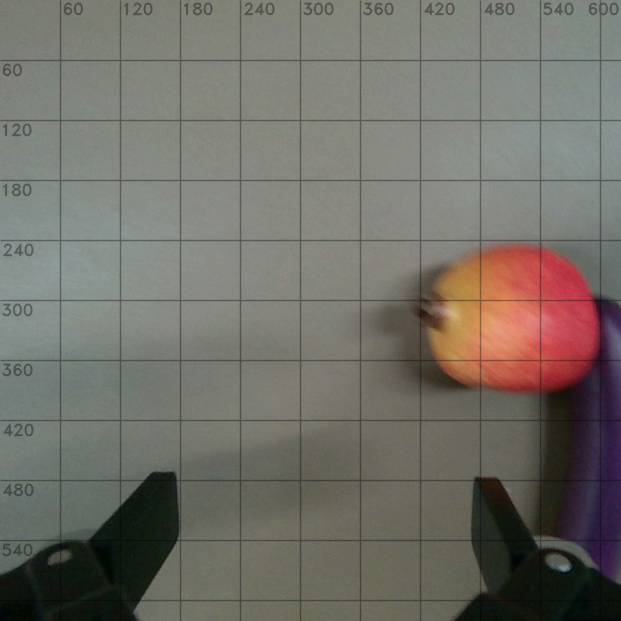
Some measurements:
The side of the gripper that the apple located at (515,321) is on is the right.
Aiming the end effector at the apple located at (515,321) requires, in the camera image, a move up.
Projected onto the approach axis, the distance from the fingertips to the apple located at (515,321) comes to 6 cm.
